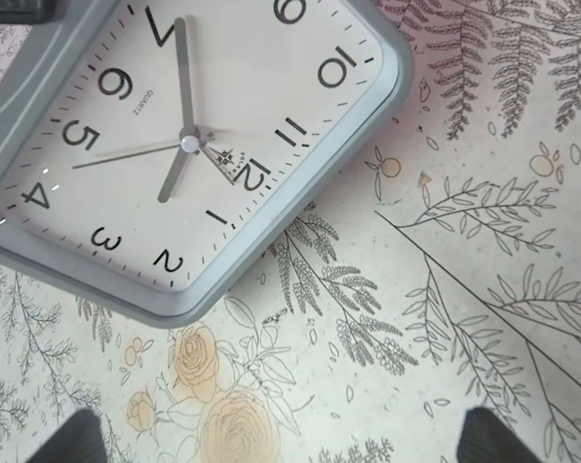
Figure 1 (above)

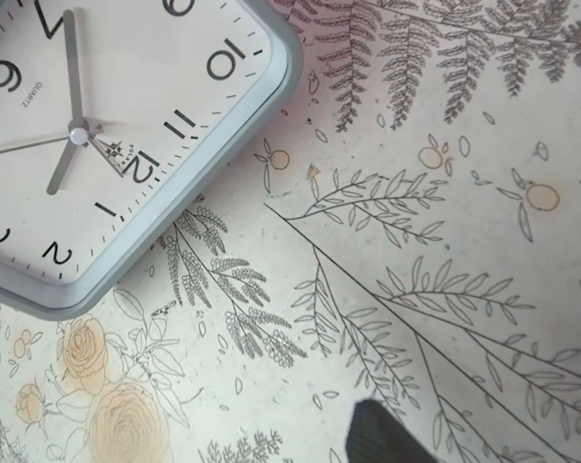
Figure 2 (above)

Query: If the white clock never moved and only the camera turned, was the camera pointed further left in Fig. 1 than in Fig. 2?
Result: Yes.
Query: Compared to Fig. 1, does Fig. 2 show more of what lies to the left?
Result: No.
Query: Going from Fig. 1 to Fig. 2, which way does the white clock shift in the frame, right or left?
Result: Left.
